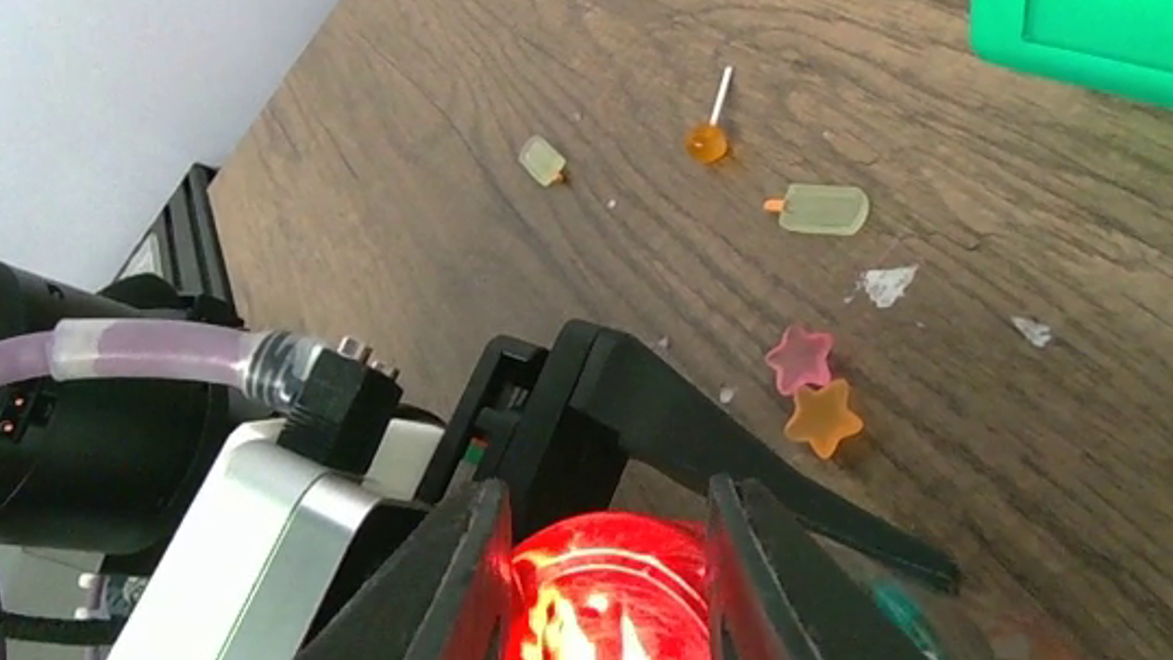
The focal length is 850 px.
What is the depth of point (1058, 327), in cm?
20.9
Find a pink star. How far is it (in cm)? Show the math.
Pixel: (799, 356)
Edges: (796, 393), (800, 328)
Size in the image = sqrt((800 - 796)^2 + (393 - 328)^2) = 65 px
Real size ≈ 1.9 cm
Distance = focal length * real size / size in the image = 850 * 1.9 / 65 = 24.8 cm
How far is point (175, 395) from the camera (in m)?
0.19
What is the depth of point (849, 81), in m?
0.28
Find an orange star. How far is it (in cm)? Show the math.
Pixel: (823, 421)
Edges: (809, 389), (833, 452)
Size in the image = sqrt((833 - 809)^2 + (452 - 389)^2) = 67 px
Real size ≈ 1.8 cm
Distance = focal length * real size / size in the image = 850 * 1.8 / 67 = 22.8 cm
